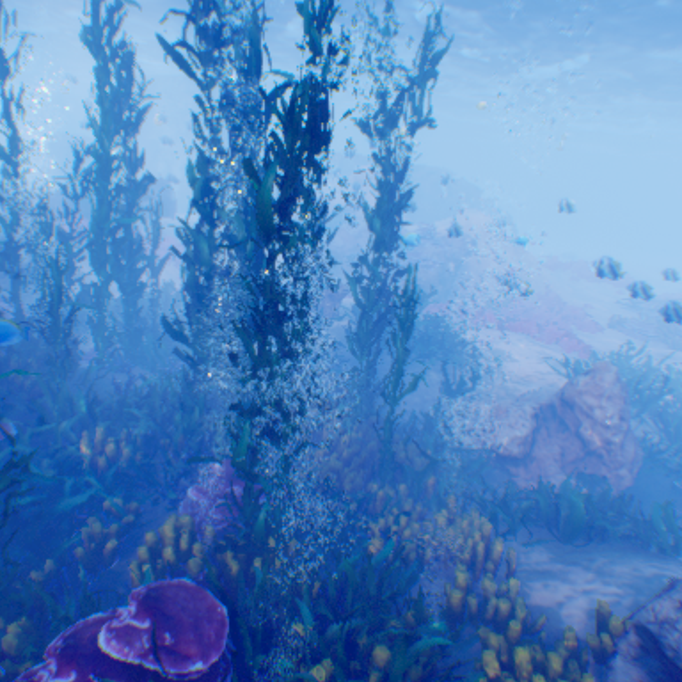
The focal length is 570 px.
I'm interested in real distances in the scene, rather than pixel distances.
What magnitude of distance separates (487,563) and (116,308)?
12.8m

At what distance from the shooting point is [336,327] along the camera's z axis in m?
17.0

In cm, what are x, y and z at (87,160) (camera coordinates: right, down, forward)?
(-2045, -1451, 4385)

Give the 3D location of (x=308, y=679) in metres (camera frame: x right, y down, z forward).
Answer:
(-0.31, 2.99, 5.16)

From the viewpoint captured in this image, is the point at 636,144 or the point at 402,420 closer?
the point at 402,420

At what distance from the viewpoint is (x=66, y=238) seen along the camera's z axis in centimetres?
1206

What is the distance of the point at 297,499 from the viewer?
7.96m

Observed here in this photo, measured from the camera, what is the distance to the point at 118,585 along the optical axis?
284 inches

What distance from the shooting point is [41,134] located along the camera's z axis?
136 feet

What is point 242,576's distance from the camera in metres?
6.26

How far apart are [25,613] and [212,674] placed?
8.02 ft

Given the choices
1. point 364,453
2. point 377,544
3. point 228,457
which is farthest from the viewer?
point 364,453

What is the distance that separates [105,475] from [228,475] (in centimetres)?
196

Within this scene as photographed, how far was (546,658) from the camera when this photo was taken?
5670mm

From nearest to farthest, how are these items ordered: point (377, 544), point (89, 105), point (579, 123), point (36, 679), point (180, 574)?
point (36, 679) → point (180, 574) → point (377, 544) → point (89, 105) → point (579, 123)

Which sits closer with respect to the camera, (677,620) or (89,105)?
(677,620)

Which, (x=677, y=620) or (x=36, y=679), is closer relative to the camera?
(x=36, y=679)

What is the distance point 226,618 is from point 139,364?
8633 mm

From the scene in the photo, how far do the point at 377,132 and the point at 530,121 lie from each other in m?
57.5

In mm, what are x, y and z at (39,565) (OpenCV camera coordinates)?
(-3831, 2839, 7073)

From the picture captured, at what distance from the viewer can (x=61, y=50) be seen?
45.0 meters

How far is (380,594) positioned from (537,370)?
40.5ft

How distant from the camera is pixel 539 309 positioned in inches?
1038
